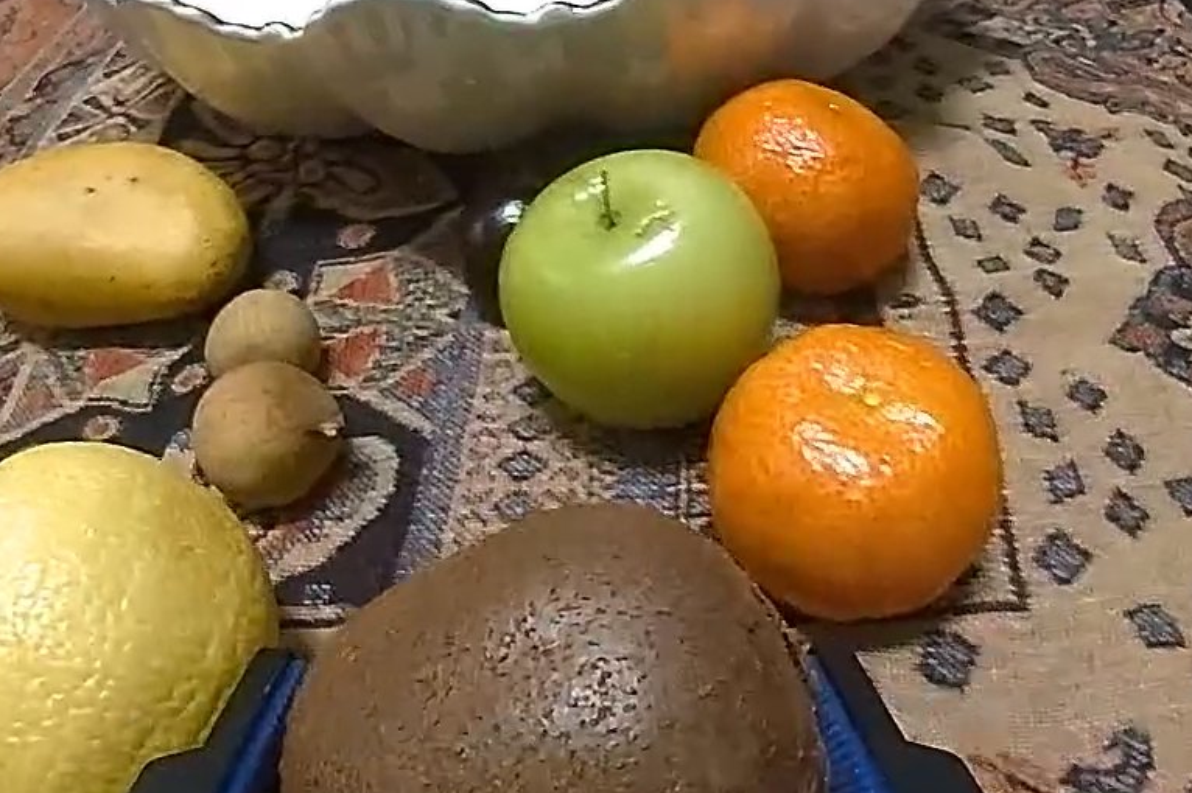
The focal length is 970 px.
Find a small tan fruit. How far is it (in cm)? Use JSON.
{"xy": [263, 429], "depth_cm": 15.8}
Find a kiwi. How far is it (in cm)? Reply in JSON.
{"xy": [556, 753], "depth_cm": 8.2}
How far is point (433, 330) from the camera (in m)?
0.199
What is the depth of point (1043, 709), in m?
0.127
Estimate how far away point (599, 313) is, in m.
0.152
